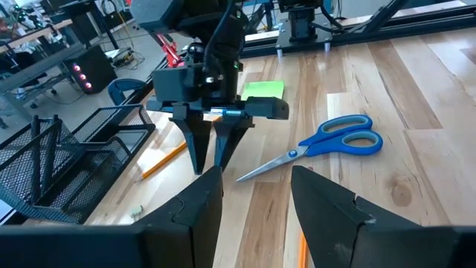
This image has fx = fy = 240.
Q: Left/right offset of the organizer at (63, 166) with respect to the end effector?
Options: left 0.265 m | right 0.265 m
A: left 0.265 m
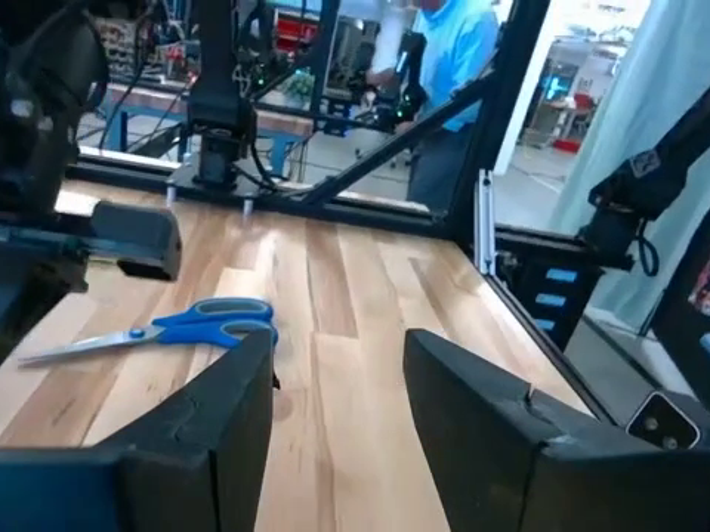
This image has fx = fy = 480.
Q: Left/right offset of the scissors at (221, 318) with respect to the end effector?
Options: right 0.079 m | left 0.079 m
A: left 0.079 m
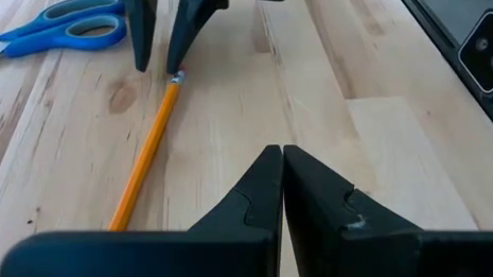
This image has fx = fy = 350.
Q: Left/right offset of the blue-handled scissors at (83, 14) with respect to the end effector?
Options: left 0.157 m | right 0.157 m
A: left 0.157 m
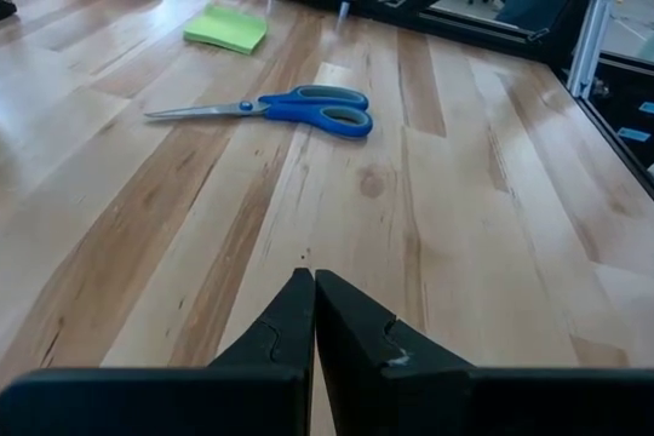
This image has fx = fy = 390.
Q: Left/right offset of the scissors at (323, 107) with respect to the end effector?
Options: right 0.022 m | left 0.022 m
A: right 0.022 m
